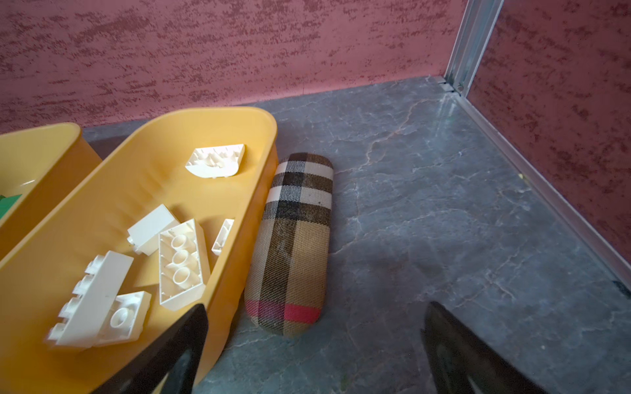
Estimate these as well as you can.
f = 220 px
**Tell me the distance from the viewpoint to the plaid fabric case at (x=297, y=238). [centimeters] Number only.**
17.3

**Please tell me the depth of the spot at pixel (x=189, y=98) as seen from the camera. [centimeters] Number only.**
40.8

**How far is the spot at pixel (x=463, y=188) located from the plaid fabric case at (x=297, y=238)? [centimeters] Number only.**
18.0

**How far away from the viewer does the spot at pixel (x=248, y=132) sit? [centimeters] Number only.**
25.6

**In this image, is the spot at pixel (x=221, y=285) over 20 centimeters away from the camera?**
No.

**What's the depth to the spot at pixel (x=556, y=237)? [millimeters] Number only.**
187

